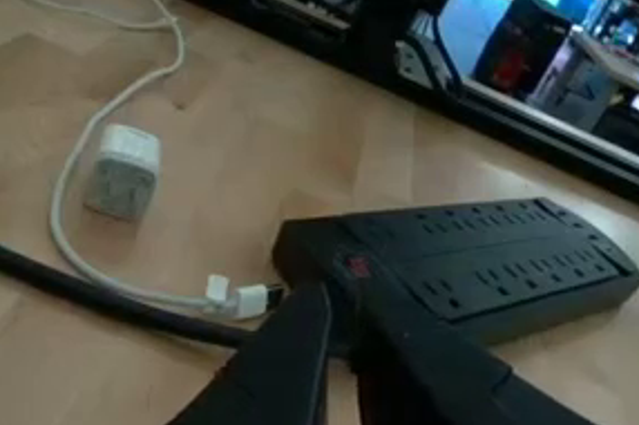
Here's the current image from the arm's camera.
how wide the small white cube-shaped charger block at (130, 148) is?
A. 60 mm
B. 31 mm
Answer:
B. 31 mm
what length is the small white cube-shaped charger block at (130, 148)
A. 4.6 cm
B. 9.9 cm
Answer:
A. 4.6 cm
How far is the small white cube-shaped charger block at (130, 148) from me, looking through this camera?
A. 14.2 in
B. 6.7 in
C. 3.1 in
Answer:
A. 14.2 in
